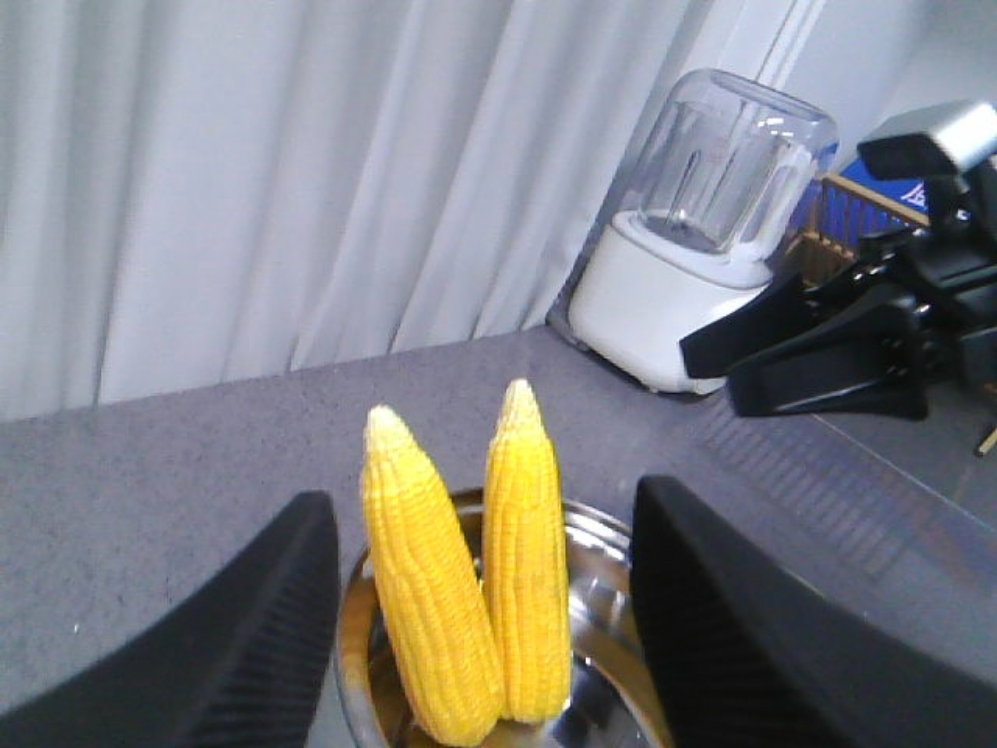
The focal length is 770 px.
gripper tip distance to the corn located at (430, 599) (cm) = 25.5
